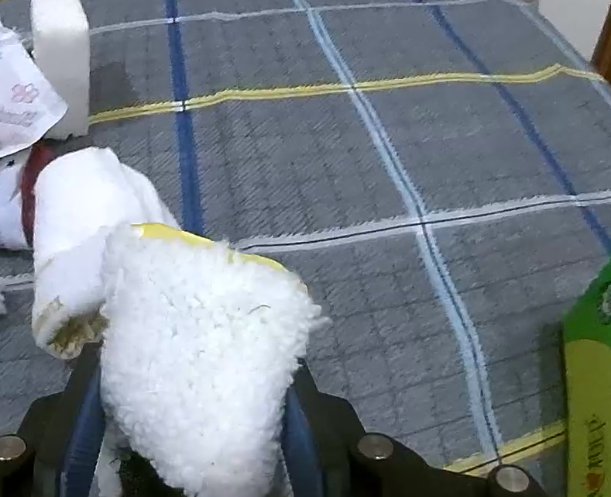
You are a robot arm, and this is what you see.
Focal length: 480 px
- farther from camera: point (15, 172) than point (166, 142)? Answer in JSON.
- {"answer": false}
- Looking at this photo, is point (127, 467) or point (41, 441) farther from where the picture was taken? Answer in JSON.
- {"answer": "point (127, 467)"}
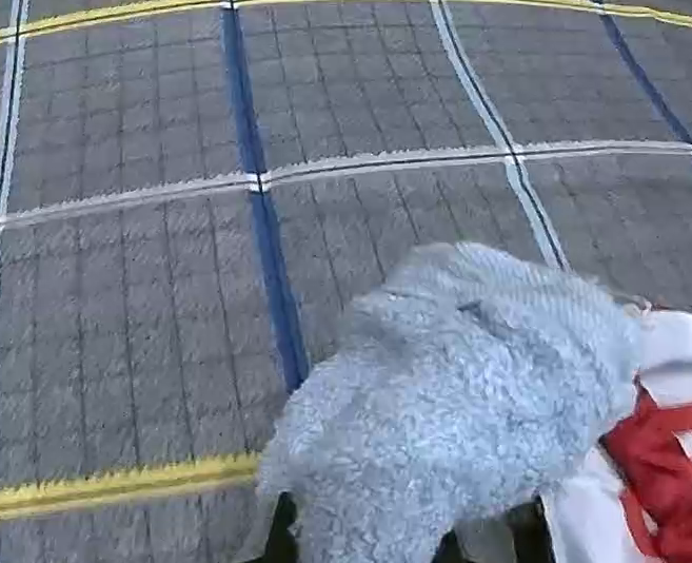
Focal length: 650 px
- farther from camera: point (42, 408) than point (586, 163)? Answer in JSON.
- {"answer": false}
- Looking at this photo, is point (480, 433) or point (116, 534) farther from where the picture was taken? Answer in JSON.
- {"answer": "point (116, 534)"}
